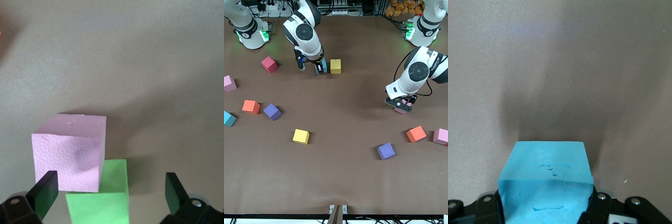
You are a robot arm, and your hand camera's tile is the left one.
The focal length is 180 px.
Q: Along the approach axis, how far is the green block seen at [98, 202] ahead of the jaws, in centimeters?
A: 1.8 cm
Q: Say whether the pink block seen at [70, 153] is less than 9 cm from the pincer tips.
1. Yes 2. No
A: 1. Yes
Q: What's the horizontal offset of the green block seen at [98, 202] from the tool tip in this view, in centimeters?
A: left: 1.5 cm
